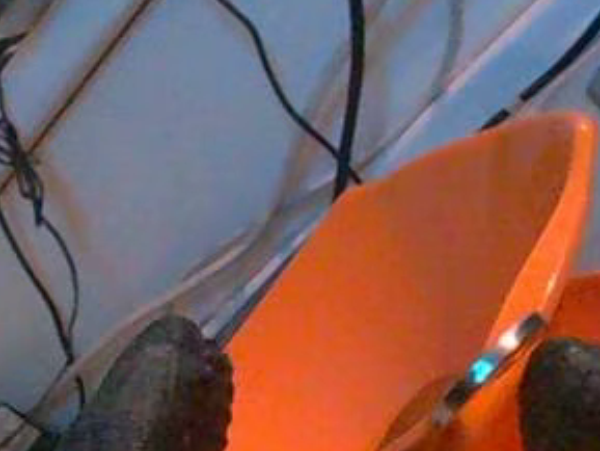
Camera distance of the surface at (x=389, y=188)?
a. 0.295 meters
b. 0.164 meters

a

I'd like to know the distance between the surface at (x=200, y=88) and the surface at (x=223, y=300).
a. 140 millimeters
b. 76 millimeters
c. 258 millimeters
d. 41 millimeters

a

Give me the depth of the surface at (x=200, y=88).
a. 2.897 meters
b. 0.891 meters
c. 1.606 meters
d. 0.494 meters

d

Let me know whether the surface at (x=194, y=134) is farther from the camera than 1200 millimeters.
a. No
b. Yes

a

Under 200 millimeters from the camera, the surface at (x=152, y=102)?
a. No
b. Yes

a

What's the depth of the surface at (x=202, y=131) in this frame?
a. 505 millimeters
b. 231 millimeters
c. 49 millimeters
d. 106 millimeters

a

